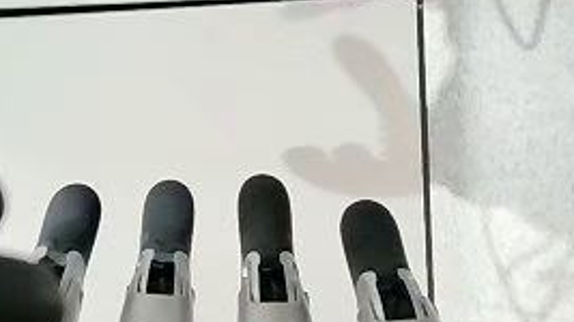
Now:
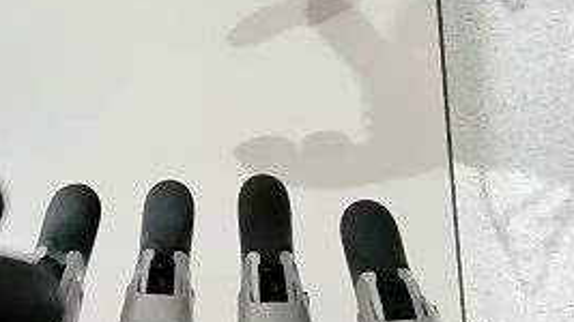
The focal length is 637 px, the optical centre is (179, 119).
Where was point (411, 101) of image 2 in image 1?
[390, 167]
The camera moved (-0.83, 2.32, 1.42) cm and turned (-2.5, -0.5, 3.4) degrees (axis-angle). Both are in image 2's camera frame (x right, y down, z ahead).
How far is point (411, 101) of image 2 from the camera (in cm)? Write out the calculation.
Match in image 1: (390, 167)
Lens distortion: small
Without the rotation = (390, 167) rotated by (2.5, 0.5, -3.4) degrees = (397, 126)
Parallax in y = 126 - 101 = 25 px
Pixels from centre = 126 - 119 = 7 px
Depth = (focal length · move down - pixels from centre · move ahead) / parallax = (637 · 2.32 - 7 · 1.42) / 25 = (1477.84 - 9.94) / 25 = 1467.9 / 25 = 58.7 cm
